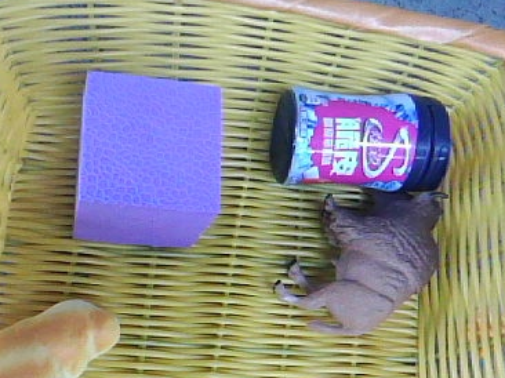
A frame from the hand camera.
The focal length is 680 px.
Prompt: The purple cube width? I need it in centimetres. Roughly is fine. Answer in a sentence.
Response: My estimate is 6 cm.

